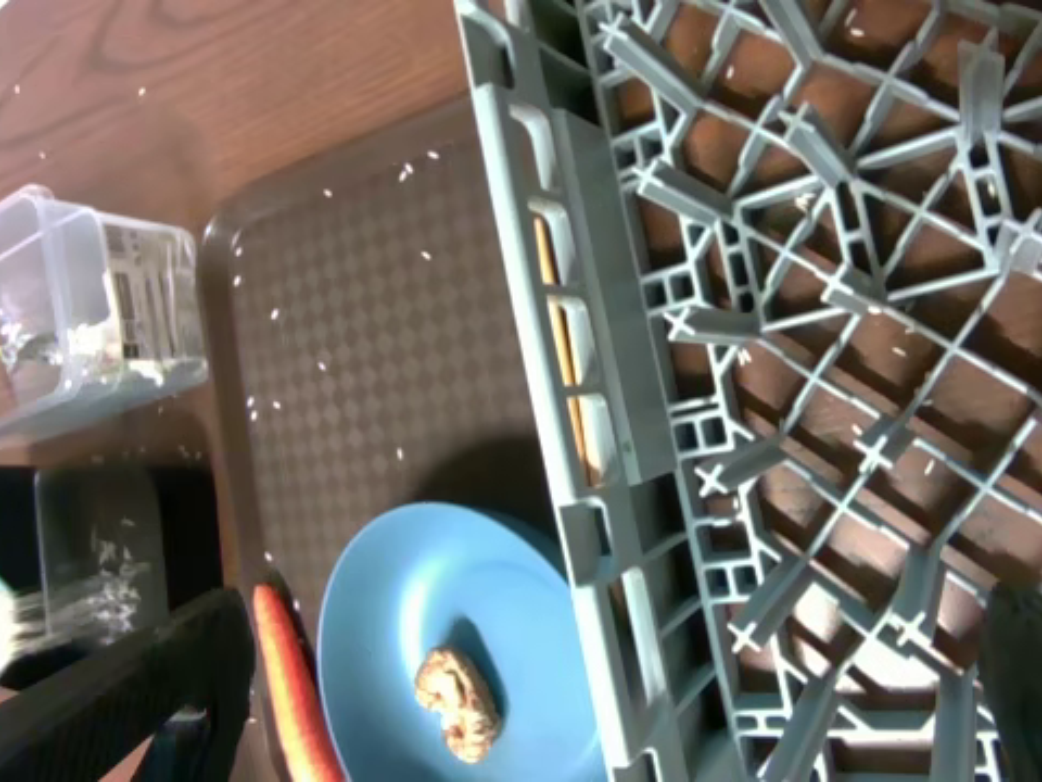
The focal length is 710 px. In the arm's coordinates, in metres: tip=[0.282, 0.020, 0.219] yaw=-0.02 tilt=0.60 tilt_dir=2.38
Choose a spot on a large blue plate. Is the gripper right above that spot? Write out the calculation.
Large blue plate: pixel (446, 578)
Spot straight below the gripper: (858, 458)
Gap right in the image ~ -0.223 m
Gap up in the image ~ -0.085 m
Image right, in the arm's axes = (cos(yaw), sin(yaw)) = (cos(-0.02), sin(-0.02)) = (1.000, -0.020)
Image up, in the arm's axes = (-sin(yaw), cos(yaw)) = (0.020, 1.000)
Move = gap right * image right + gap up * image up = -0.223 * (1.000, -0.020) + (-0.085) * (0.020, 1.000) = (-0.225, -0.081) m
Target = tip + move = (0.282, 0.020) + (-0.225, -0.081) = (0.057, -0.061) m
Distance to move = sqrt((-0.225)**2 + (-0.081)**2) = 0.239 m
Lined up (within 0.02 m)? 0.239 >= 0.02, so no
